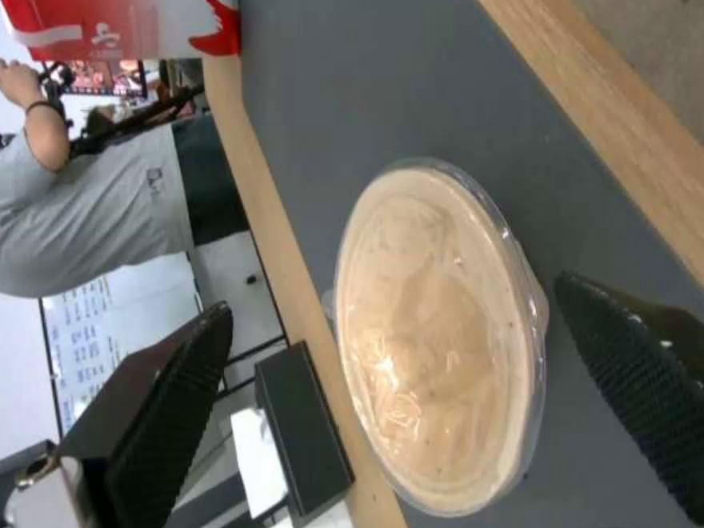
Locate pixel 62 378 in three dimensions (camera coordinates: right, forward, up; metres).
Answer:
(-1.865, 2.498, -0.550)

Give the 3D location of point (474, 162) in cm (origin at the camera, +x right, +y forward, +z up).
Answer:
(8.1, 25.4, 5.0)

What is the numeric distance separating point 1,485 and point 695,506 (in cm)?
74.9

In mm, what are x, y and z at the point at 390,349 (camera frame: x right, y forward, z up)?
(30, 305, -51)

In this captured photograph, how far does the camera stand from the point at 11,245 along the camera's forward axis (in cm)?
111.9

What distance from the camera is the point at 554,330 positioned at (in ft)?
0.74

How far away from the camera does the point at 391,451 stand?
0.28 meters

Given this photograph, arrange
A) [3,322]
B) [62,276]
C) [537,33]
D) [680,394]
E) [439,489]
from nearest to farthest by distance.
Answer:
[680,394], [537,33], [439,489], [62,276], [3,322]

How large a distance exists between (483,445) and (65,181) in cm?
138.6

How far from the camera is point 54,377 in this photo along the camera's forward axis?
8.180 ft

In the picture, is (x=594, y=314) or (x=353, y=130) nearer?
(x=594, y=314)

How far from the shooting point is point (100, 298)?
2.68m

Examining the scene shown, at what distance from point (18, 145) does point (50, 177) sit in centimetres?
9.1

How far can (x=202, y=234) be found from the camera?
4.500 ft

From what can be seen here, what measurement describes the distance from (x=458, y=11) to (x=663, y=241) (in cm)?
14.8

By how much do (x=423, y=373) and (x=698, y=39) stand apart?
0.84m

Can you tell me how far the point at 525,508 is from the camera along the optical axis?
281 millimetres

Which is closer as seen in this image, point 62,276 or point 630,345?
point 630,345

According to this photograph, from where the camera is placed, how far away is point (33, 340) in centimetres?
261.1

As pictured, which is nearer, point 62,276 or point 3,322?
point 62,276

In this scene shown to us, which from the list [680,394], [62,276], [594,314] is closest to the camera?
[680,394]

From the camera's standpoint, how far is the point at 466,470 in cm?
22.6

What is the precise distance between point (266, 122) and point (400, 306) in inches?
17.43
